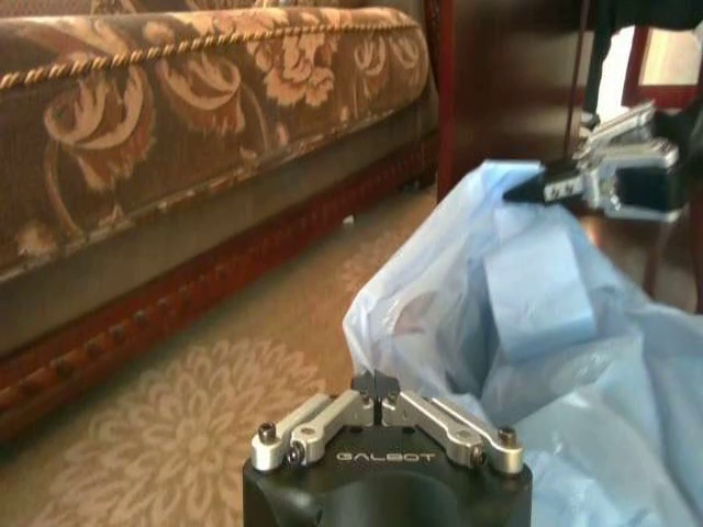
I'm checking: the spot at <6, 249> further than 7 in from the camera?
Yes.

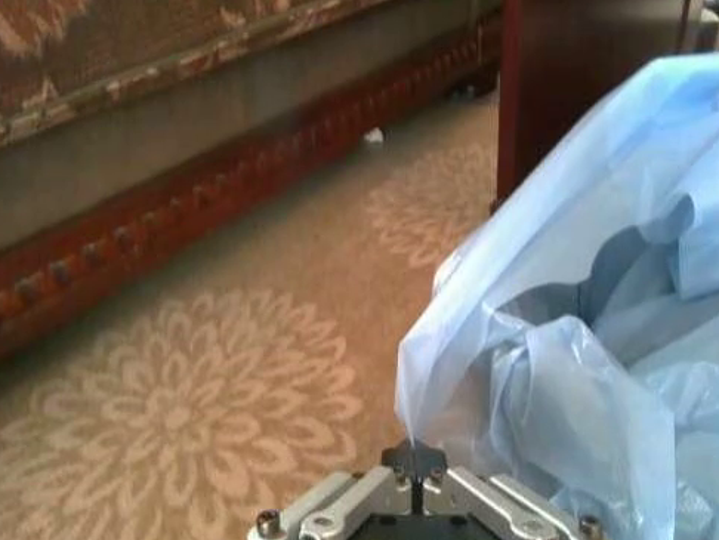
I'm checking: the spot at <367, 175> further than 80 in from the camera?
No.

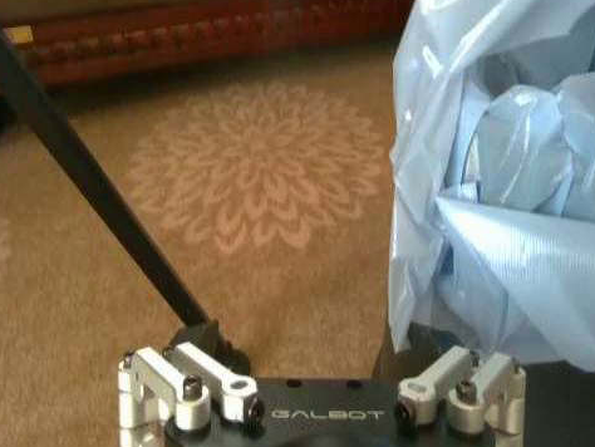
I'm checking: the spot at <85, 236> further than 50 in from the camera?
No.

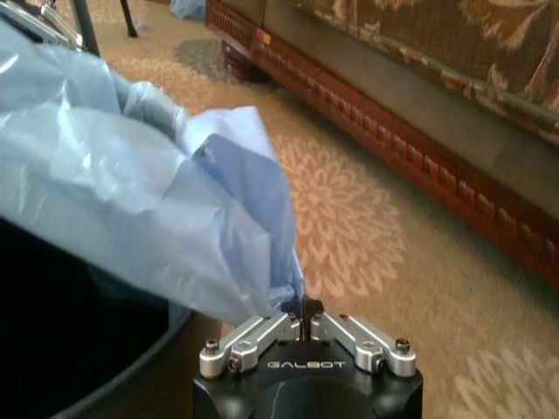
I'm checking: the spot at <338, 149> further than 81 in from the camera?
No.

